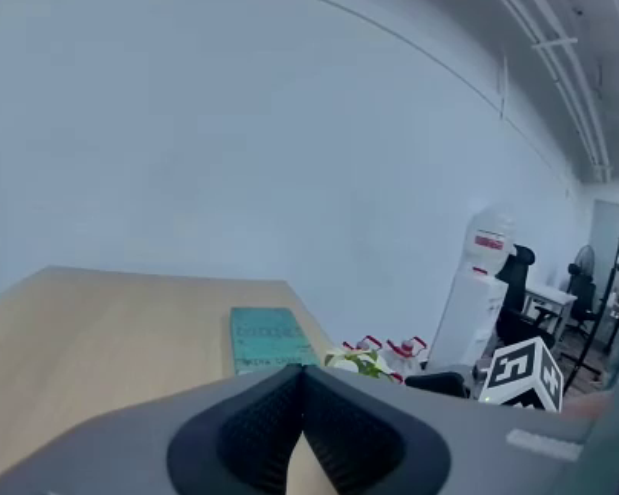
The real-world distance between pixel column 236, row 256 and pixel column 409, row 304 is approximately 106 cm.
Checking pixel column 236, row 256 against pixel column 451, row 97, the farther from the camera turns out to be pixel column 451, row 97.
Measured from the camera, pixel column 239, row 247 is 90 cm away.
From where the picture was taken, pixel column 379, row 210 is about 111 cm away.
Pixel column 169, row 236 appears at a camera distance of 79 cm.
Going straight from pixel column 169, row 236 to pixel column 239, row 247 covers 28 cm.
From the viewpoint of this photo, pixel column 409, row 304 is 135 cm away.
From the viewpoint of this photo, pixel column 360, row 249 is 111 cm away.
